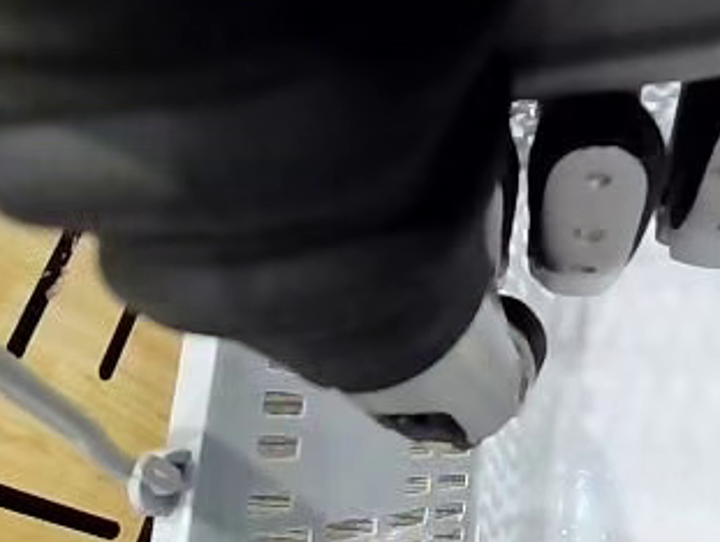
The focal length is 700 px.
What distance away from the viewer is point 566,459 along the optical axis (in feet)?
1.059

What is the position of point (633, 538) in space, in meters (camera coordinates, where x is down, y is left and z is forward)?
(0.123, -0.125, 0.303)

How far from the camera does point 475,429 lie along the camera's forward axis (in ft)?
0.333

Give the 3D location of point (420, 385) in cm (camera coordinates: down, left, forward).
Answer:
(1.4, -0.7, 8.2)

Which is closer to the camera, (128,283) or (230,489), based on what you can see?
(128,283)

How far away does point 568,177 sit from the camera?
0.295ft

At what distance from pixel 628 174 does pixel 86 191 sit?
0.063 meters

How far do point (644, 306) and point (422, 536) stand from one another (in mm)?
149

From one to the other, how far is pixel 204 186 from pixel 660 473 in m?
0.307

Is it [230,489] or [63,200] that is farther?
[230,489]

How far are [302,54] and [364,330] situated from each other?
29 mm

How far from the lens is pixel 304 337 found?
6.8 centimetres

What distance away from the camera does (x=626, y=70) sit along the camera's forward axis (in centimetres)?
6.0

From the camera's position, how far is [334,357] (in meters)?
0.073

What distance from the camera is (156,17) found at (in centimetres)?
4.6

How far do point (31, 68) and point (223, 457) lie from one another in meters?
0.165

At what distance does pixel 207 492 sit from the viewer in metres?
0.196

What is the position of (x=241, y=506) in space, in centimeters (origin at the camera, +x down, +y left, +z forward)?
(6.9, 3.4, 20.7)

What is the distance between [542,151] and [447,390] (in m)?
0.033

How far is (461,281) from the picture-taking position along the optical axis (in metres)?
0.068

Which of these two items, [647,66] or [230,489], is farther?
[230,489]
